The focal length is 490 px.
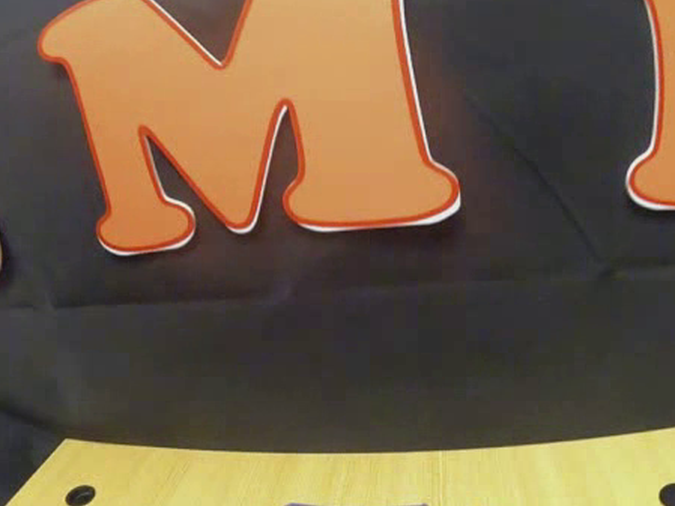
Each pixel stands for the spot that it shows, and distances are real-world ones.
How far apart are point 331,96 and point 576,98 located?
201 millimetres

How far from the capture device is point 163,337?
53.8 cm

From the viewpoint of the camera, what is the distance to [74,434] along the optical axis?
671 millimetres

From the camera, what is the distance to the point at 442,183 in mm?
403

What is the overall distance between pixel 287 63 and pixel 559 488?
604mm

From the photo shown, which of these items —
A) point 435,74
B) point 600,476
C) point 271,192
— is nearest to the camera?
point 435,74

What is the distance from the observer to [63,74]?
39.5 cm

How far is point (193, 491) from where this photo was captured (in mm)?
582

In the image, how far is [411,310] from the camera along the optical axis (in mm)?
477

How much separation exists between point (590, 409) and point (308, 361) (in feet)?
1.202

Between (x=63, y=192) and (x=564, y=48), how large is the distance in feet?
1.639

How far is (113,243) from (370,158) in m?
0.284

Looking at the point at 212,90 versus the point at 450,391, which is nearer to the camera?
the point at 212,90

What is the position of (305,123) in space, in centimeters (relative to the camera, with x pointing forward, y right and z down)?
(39.2, -2.5, -12.3)

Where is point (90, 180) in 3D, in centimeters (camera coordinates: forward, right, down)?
(44.6, -24.8, -9.3)

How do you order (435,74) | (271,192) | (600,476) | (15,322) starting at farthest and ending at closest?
(15,322)
(600,476)
(271,192)
(435,74)

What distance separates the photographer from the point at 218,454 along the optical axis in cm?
66.1

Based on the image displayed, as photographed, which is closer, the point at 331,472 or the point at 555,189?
the point at 555,189

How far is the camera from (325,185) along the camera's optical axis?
416mm

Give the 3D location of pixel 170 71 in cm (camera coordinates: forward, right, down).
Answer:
(38.2, -14.2, -18.7)

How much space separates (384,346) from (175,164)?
29.9 cm

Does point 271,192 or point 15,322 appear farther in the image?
point 15,322

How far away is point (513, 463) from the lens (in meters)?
0.558
